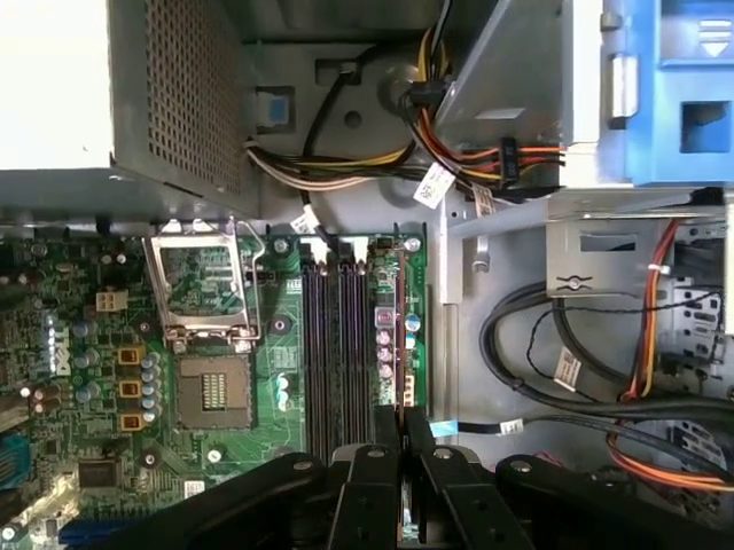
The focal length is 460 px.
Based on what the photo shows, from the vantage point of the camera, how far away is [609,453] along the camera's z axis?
0.265 m

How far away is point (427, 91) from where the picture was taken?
0.606ft

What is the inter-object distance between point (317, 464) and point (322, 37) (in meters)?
0.229

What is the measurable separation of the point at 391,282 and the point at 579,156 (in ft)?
0.504

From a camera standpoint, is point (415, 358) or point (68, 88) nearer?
point (68, 88)

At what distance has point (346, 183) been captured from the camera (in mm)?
251

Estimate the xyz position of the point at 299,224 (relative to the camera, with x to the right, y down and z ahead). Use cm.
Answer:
(-3.8, -3.1, 25.4)

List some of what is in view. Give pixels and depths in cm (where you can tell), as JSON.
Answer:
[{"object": "open processor socket", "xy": [212, 395], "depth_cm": 25.1}, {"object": "grey power supply", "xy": [173, 103], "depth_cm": 14.0}, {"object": "ram", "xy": [400, 332]}]

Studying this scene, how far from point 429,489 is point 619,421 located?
20.1 cm

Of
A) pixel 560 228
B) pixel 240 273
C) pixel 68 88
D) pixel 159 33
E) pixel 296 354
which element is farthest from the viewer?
pixel 296 354

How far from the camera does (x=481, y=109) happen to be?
0.183m

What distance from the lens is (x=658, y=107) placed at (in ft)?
0.311

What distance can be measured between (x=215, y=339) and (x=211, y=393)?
0.100 feet

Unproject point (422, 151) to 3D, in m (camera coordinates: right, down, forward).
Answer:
(0.031, -0.073, 0.257)

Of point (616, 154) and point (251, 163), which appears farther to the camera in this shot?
point (251, 163)

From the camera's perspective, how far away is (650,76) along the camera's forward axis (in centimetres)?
9.5

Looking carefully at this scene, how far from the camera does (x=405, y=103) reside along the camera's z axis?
192 mm

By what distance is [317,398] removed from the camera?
0.248 metres
